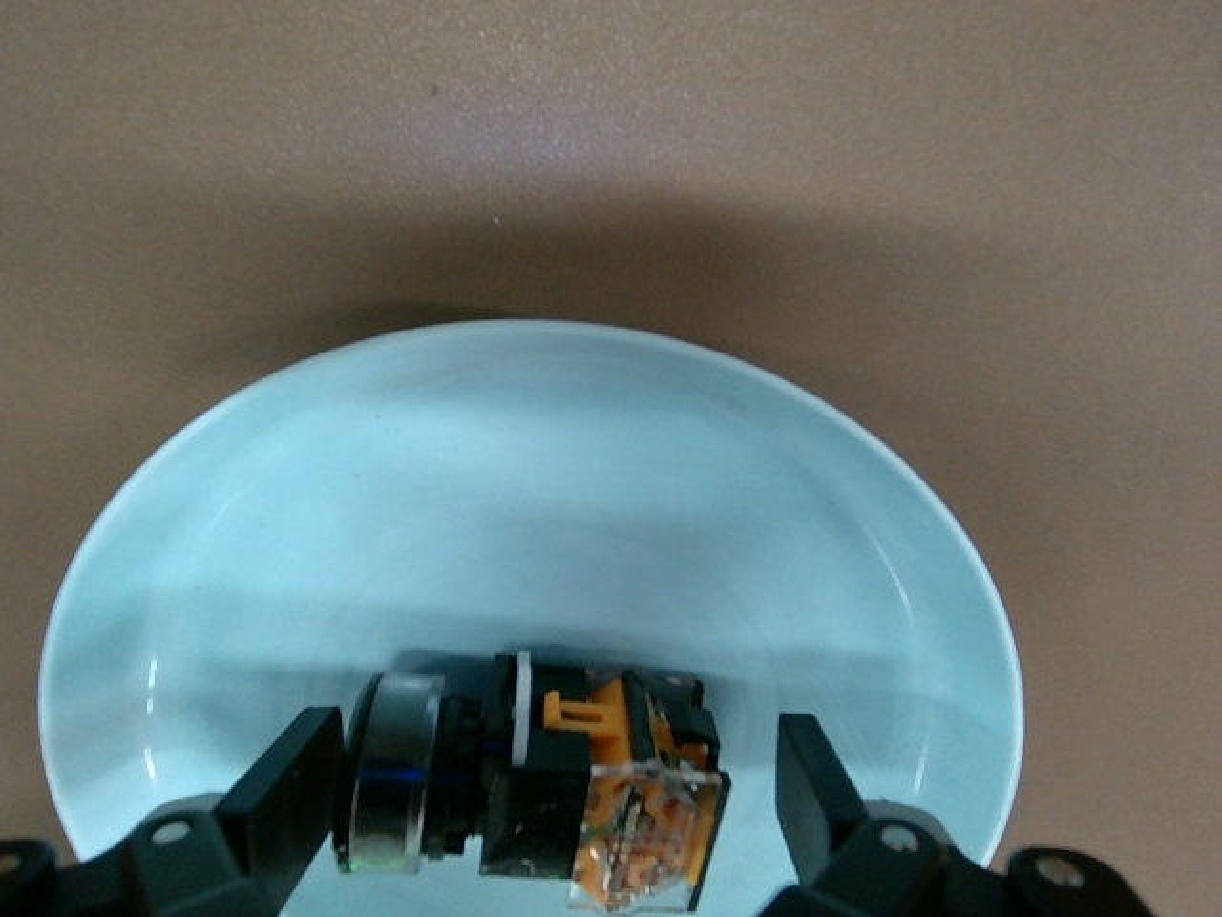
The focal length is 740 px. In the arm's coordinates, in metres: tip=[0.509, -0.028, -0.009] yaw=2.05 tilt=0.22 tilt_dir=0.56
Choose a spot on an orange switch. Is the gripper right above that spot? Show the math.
Orange switch: at (575, 774)
Spot straight below the gripper: (567, 730)
Error right in the picture: about 0.003 m
Error up in the picture: about 0.020 m, after correcting for the viewing angle (in raw pixels, the point is below the landing spot)
Picture right, in the arm's axes = (cos(yaw), sin(yaw)) = (cos(2.05), sin(2.05)) = (-0.461, 0.887)
Picture up, in the arm's axes = (-sin(yaw), cos(yaw)) = (-0.887, -0.461)
Move = error right * picture right + error up * picture up = 0.003 * (-0.461, 0.887) + 0.020 * (-0.887, -0.461) = (-0.019, -0.007) m
Goal = tip + move = (0.509, -0.028) + (-0.019, -0.007) = (0.490, -0.035) m
Length of the move = sqrt((-0.019)^2 + (-0.007)^2) = 0.02025 m
Lined up (within 0.02 m)? 0.02025 >= 0.02, so no
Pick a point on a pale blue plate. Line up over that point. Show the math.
Pale blue plate: at (537, 480)
Spot straight below the gripper: (567, 730)
Error right in the picture: about -0.003 m
Error up in the picture: about 0.063 m
Picture right, in the arm's axes = (cos(yaw), sin(yaw)) = (cos(2.05), sin(2.05)) = (-0.461, 0.887)
Picture up, in the arm's axes = (-sin(yaw), cos(yaw)) = (-0.887, -0.461)
Move = error right * picture right + error up * picture up = -0.003 * (-0.461, 0.887) + 0.063 * (-0.887, -0.461) = (-0.054, -0.032) m
Goal = tip + move = (0.509, -0.028) + (-0.054, -0.032) = (0.455, -0.060) m
Length of the move = sqrt((-0.054)^2 + (-0.032)^2) = 0.063 m
Lined up before the move (within 0.02 m)? 0.063 >= 0.02, so no
